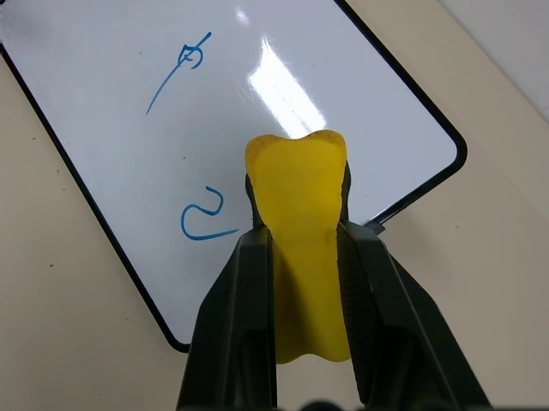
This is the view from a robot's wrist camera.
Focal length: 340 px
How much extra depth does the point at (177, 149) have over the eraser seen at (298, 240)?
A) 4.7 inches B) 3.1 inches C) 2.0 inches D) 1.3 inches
A
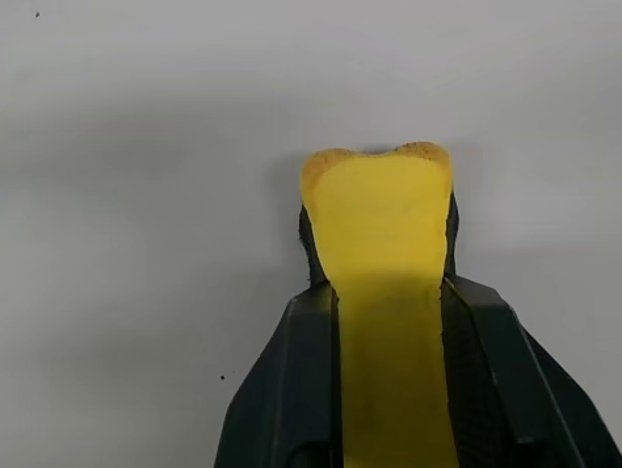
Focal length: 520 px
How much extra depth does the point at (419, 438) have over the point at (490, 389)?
0.9 inches
